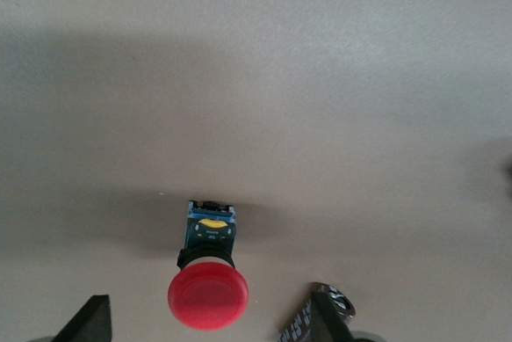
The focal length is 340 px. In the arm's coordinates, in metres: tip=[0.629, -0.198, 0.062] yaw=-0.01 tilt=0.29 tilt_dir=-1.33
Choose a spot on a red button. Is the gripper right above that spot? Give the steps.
Red button: at (206, 295)
Where the gripper would land: (212, 301)
Error right in the picture ≈ -0.003 m
Error up in the picture ≈ 0.010 m
Picture right, in the arm's axes = (cos(yaw), sin(yaw)) = (cos(-0.01), sin(-0.01)) = (1.000, -0.010)
Picture up, in the arm's axes = (-sin(yaw), cos(yaw)) = (0.010, 1.000)
Move = error right × picture right + error up × picture up = -0.003 × (1.000, -0.010) + 0.010 × (0.010, 1.000) = (-0.003, 0.010) m
Target = tip + move = (0.629, -0.198) + (-0.003, 0.010) = (0.626, -0.188) m
Distance to move = √((-0.003)² + 0.010²) = 0.010 m
Lined up (within 0.02 m)? 0.010 < 0.02, so yes
